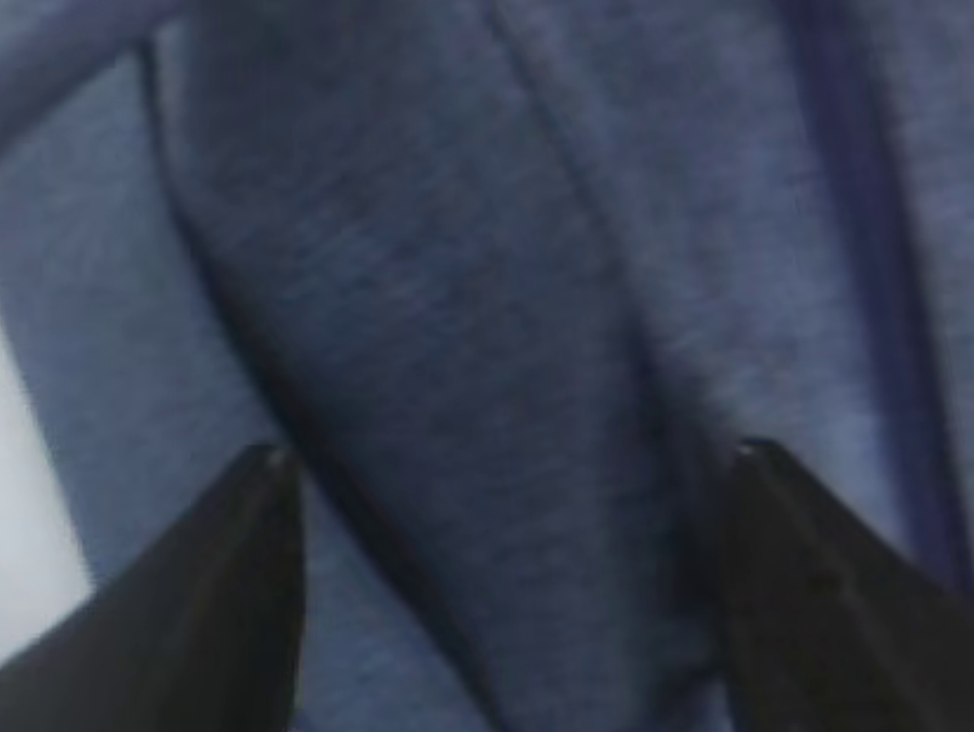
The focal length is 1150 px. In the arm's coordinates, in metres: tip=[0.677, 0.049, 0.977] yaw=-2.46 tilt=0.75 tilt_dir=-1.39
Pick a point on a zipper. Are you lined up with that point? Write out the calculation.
Zipper: pixel (932, 502)
Spot straight below the gripper: (189, 536)
Error right in the picture: about 0.046 m
Error up in the picture: about 0.003 m
Picture right, in the arm's axes = (cos(yaw), sin(yaw)) = (cos(-2.46), sin(-2.46)) = (-0.777, -0.630)
Picture up, in the arm's axes = (-sin(yaw), cos(yaw)) = (0.630, -0.777)
Move = error right * picture right + error up * picture up = 0.046 * (-0.777, -0.630) + 0.003 * (0.630, -0.777) = (-0.034, -0.031) m
New position = tip + move = (0.677, 0.049) + (-0.034, -0.031) = (0.643, 0.018) m
Distance to move = sqrt((-0.034)^2 + (-0.031)^2) = 0.046 m
Lined up (within 0.02 m)? 0.046 >= 0.02, so no
